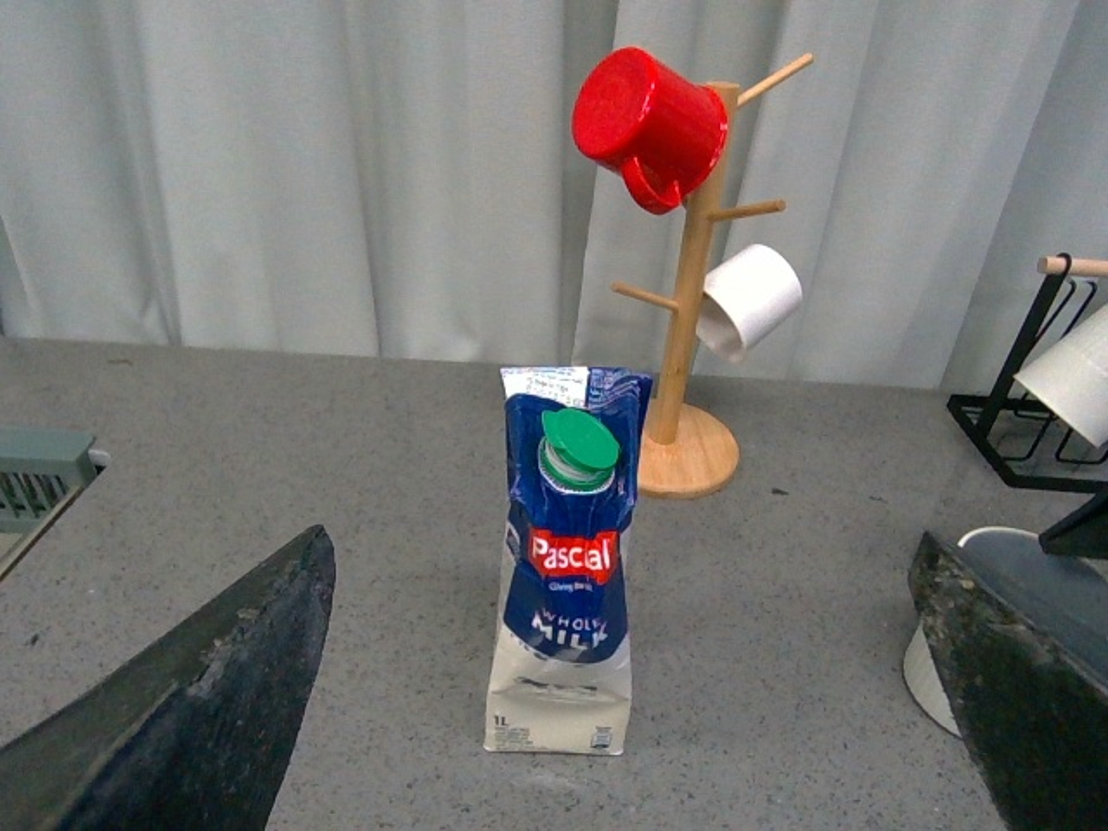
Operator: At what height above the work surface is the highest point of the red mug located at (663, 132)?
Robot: Measured up from the work surface, the highest point of the red mug located at (663, 132) is at 30.3 cm.
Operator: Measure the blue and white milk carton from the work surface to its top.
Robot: In this pose, the height of the blue and white milk carton is 20.0 cm.
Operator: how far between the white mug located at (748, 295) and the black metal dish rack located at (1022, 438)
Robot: In the real scene, the white mug located at (748, 295) and the black metal dish rack located at (1022, 438) are separated by 33.7 cm, point to point.
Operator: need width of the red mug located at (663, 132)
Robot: The real-world width of the red mug located at (663, 132) is close to 9.0 cm.
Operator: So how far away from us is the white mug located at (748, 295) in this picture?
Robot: From the look of it, the white mug located at (748, 295) is 51.0 cm from the camera.
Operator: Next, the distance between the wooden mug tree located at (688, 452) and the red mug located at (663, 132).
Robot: The vector from the wooden mug tree located at (688, 452) to the red mug located at (663, 132) has a length of 27.0 cm.
